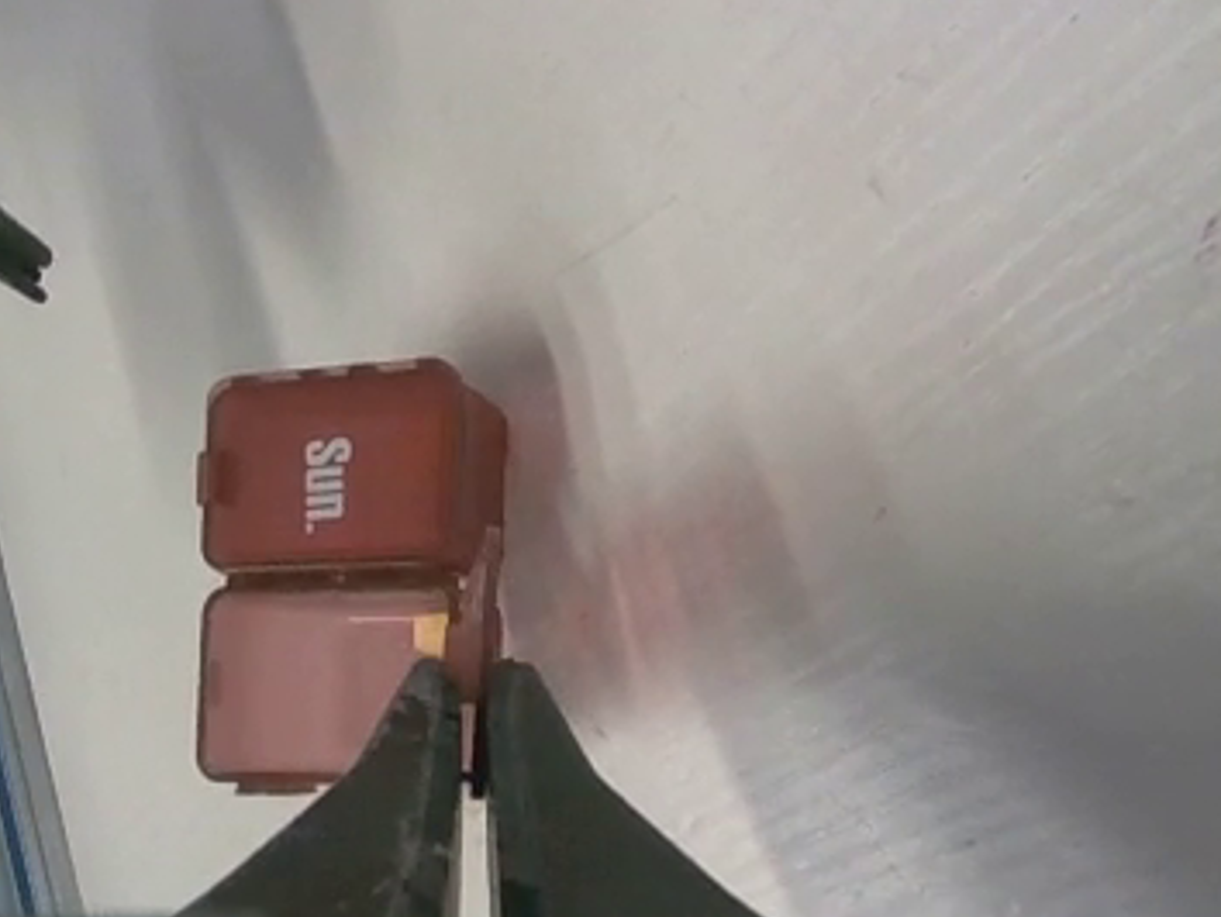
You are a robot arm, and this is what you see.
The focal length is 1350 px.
Planning a pinch grasp on the dark red container at (353, 467): how wide is it (centimetres)? A rough figure will do.
Answer: 3 cm.
how long the dark red container at (353, 467) is?
[A] 8 cm
[B] 2 cm
[C] 1 cm
[D] 4 cm
Answer: D
Give the depth of the dark red container at (353, 467) relative to the camera.
[A] 18 cm
[B] 11 cm
Answer: A
